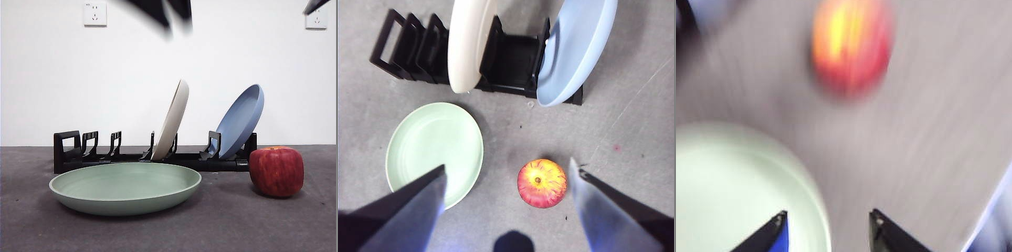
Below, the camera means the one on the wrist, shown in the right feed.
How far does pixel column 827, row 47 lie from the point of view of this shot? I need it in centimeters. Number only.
31.0
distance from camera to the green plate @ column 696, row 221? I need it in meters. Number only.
0.326
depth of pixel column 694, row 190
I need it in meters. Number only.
0.334
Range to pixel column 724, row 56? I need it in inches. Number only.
14.7
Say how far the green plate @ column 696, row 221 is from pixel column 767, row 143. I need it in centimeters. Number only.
9.0
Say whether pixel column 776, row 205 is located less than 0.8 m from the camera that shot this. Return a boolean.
True
